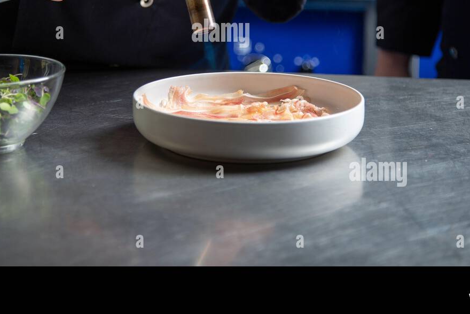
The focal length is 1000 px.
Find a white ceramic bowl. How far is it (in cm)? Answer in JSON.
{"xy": [249, 130], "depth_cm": 87.5}
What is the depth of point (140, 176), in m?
0.883
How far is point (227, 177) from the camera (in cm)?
88.4
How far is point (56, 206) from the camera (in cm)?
82.1
